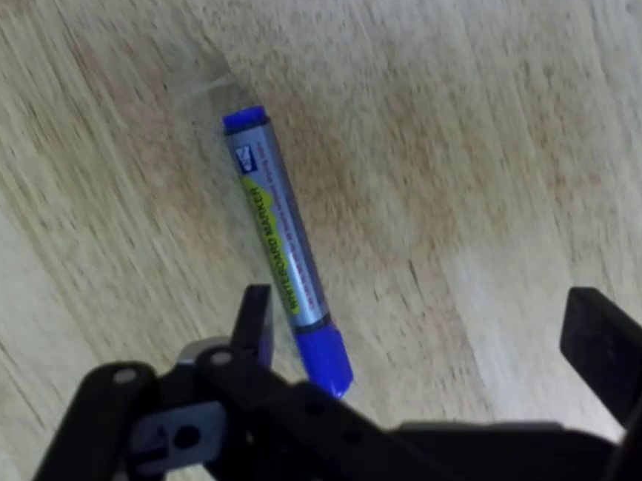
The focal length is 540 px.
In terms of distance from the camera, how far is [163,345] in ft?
0.817

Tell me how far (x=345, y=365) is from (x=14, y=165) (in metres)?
0.164

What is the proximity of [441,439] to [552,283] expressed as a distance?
0.164 m

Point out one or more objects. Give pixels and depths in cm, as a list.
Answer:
- pen (286, 240): 21.5 cm

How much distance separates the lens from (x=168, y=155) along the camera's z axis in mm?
225

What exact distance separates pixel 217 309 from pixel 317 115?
0.316 ft

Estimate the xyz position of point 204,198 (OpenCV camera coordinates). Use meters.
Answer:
(-0.049, -0.018, 0.230)

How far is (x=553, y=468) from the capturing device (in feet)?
0.285

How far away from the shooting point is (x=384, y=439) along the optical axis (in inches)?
3.32

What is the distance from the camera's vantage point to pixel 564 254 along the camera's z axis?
0.233 metres

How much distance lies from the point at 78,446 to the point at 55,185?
0.169 metres

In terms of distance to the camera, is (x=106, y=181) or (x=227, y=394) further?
(x=106, y=181)

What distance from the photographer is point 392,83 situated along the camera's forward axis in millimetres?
215

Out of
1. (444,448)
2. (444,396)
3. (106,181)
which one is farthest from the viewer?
(444,396)

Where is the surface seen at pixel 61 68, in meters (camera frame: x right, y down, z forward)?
(-0.103, -0.069, 0.216)

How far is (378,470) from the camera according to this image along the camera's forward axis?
76 millimetres

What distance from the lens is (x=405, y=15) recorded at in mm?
208

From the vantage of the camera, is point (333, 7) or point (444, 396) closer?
point (333, 7)
